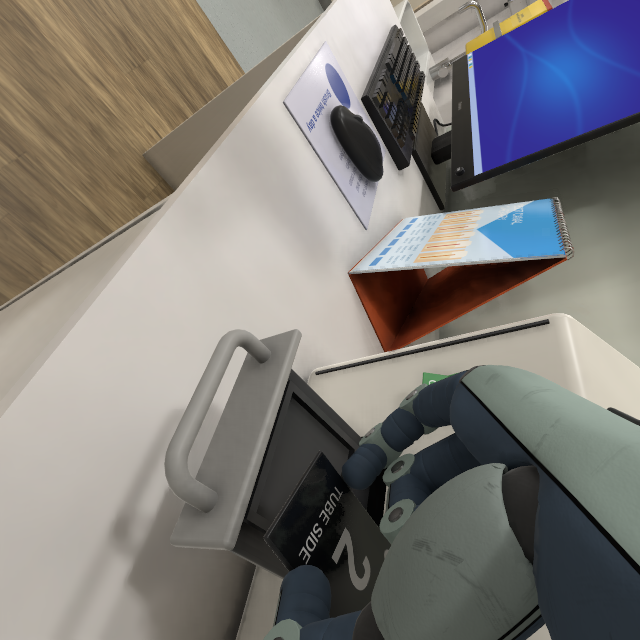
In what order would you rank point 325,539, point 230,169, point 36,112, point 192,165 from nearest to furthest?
point 325,539
point 230,169
point 36,112
point 192,165

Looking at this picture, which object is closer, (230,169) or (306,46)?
(230,169)

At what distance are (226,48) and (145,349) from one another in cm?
223.0

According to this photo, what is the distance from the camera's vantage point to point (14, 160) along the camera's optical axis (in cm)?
108.5

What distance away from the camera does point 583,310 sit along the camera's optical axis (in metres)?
0.561

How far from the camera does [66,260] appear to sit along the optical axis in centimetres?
113.0

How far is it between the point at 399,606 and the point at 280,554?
5.4 centimetres

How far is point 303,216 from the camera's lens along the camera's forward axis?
423 millimetres

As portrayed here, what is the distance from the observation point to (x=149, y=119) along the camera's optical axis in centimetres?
149.8

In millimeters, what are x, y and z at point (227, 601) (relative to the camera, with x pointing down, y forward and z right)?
(163, 243, -53)

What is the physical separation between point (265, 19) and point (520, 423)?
115.27 inches

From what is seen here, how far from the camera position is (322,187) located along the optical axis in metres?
0.473

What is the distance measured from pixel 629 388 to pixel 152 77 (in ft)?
5.927

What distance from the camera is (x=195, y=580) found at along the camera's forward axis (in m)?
0.231

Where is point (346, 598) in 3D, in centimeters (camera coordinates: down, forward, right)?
(8.5, 12.9, 0.8)

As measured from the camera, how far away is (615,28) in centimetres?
71.5

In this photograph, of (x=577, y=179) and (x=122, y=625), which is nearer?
(x=122, y=625)

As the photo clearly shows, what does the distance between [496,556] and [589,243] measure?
693 mm

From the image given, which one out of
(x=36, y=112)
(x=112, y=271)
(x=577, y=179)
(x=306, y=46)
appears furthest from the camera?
(x=36, y=112)

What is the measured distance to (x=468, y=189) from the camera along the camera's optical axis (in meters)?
0.916

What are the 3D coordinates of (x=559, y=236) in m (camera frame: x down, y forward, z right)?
(-0.083, 0.418, 0.237)

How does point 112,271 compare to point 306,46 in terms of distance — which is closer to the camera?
point 112,271

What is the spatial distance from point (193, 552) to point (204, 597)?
0.025 m
